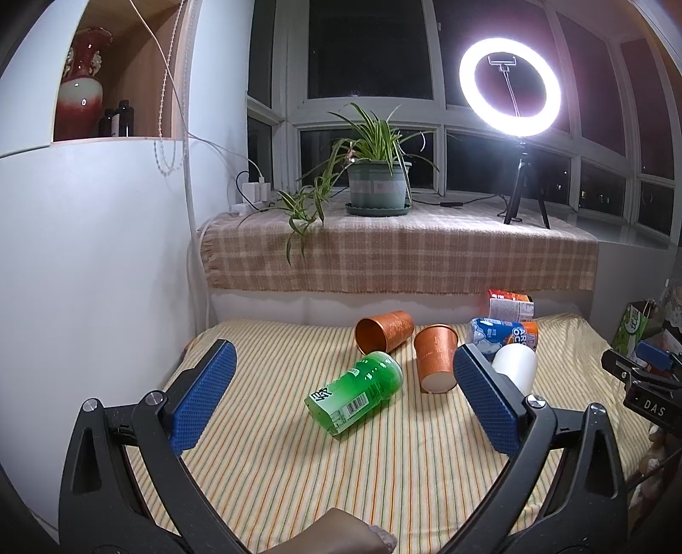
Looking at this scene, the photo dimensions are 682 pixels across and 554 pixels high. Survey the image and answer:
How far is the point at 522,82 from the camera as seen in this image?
14.72 inches

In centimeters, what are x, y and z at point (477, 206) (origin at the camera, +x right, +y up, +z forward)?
(41.0, 19.3, 70.9)

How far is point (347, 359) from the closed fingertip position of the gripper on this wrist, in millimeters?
297

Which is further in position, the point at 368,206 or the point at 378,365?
the point at 368,206

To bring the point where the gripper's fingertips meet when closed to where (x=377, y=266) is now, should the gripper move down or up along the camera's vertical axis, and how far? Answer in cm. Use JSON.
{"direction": "up", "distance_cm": 4.2}

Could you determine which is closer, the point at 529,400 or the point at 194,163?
the point at 529,400

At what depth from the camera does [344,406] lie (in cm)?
25.6

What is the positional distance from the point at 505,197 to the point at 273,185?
1121 millimetres

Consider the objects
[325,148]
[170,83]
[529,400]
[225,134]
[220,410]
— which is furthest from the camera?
[325,148]

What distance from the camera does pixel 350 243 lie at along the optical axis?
0.461m

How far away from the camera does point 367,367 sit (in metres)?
0.301

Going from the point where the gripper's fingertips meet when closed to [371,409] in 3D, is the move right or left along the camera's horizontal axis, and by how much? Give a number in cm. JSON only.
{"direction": "right", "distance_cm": 3.5}

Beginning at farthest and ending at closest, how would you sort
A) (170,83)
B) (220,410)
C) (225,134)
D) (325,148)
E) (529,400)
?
(325,148) → (225,134) → (170,83) → (220,410) → (529,400)

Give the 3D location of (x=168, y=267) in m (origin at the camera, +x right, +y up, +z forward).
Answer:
(-0.322, 0.005, 0.410)

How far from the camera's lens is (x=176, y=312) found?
42.9 cm

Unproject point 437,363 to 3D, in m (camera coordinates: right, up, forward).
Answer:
(0.124, -0.121, 0.311)

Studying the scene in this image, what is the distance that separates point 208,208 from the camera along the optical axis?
0.524 metres

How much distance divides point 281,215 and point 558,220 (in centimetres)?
73.4

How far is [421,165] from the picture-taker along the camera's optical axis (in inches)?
43.39

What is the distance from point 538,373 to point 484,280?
21.2cm

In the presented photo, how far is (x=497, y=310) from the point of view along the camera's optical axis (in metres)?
0.401

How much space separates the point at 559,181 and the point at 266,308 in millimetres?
1572

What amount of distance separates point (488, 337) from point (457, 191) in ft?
3.101

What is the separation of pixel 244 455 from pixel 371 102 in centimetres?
122.5

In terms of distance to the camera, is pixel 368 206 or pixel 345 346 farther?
pixel 368 206

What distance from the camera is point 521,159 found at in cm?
45.2

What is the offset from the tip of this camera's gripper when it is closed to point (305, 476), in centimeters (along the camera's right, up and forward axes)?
(-3.8, -18.4, 8.2)
